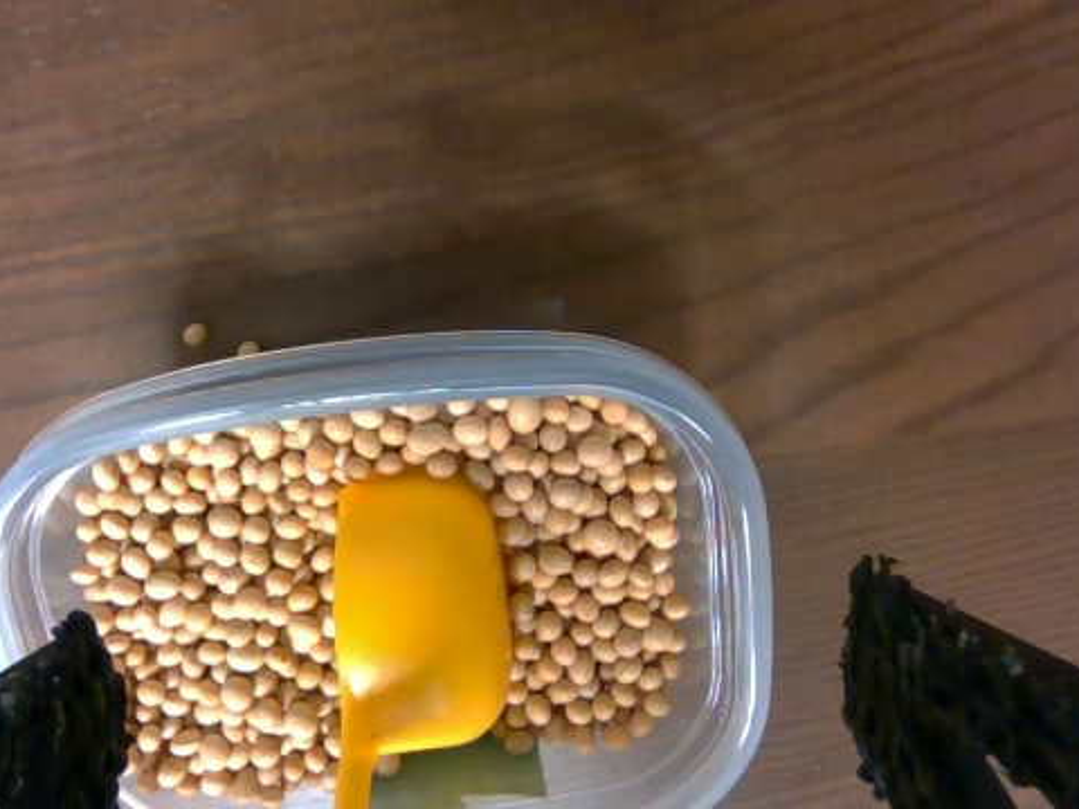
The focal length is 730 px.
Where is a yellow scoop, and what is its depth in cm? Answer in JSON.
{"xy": [423, 625], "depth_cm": 15.5}
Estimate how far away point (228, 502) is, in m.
0.165
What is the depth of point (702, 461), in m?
0.146
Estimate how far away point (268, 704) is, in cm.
17.1
